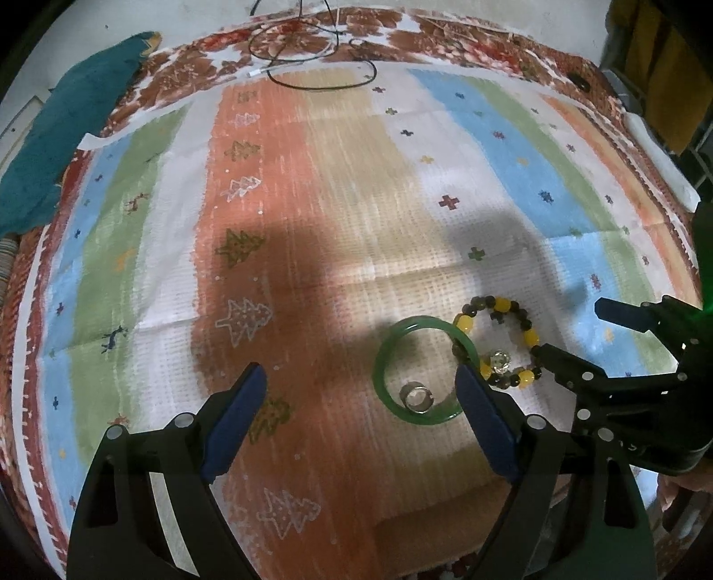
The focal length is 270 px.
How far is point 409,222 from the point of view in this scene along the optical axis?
224mm

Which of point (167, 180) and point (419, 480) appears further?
point (167, 180)

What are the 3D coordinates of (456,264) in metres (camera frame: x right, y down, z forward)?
(0.076, -0.024, 0.210)

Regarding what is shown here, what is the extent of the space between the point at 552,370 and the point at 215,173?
0.336 metres

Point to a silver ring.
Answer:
(416, 396)

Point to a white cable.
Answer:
(258, 73)

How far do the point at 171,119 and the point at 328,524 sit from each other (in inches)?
20.90

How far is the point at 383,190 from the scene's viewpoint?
23.6 cm

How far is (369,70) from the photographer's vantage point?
1.145 ft

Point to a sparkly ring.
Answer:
(500, 360)

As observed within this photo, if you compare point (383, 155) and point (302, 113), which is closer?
point (383, 155)

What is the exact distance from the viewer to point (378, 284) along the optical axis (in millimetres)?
200

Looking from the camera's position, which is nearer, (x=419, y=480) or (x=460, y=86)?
(x=419, y=480)

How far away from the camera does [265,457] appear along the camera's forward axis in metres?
0.145

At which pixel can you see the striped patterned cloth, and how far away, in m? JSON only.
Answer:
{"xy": [311, 188], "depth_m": 0.233}

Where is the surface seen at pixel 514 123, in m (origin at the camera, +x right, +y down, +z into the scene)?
(0.242, -0.270, 0.320)

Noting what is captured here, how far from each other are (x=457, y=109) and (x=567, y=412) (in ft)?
1.296

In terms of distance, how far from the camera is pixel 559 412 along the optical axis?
164mm

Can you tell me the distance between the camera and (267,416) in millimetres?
158

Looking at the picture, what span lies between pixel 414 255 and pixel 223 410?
17.4 centimetres

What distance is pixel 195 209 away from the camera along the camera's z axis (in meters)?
0.218

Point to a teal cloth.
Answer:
(67, 133)

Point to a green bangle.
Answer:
[384, 352]
